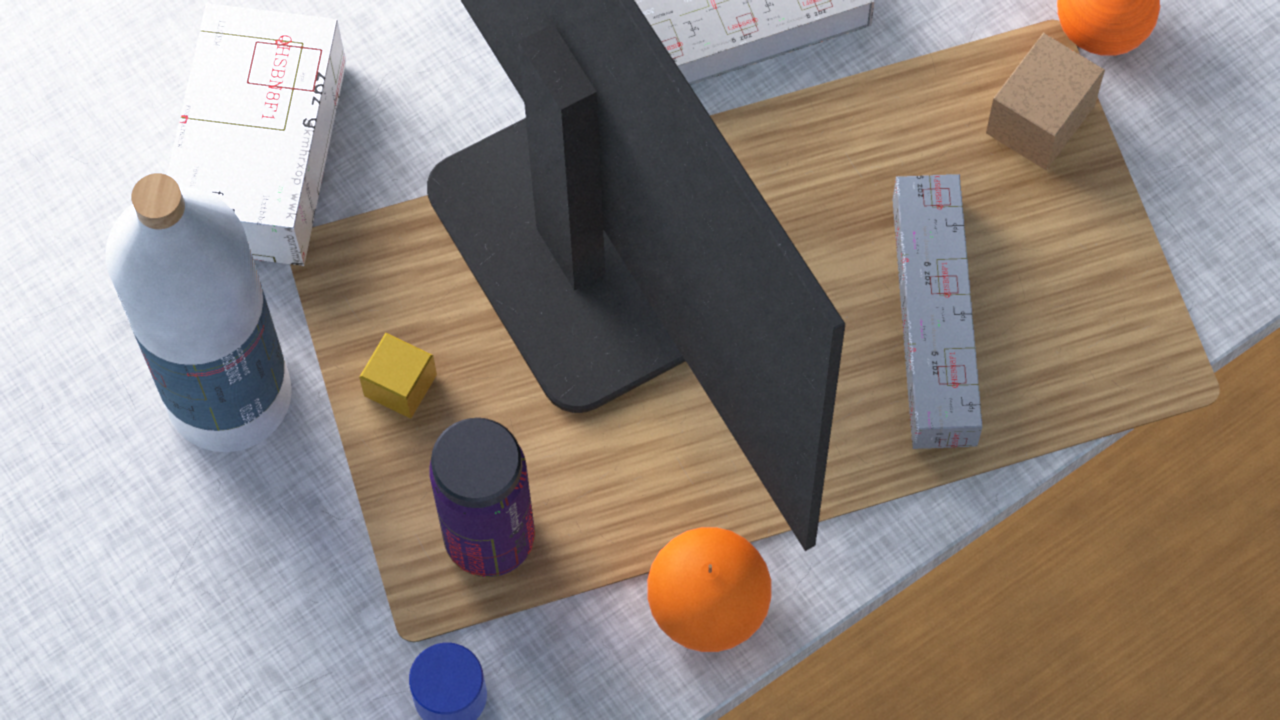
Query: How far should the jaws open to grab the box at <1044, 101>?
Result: 8 cm
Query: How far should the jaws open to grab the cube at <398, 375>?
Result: 4 cm
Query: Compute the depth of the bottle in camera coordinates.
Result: 182 cm
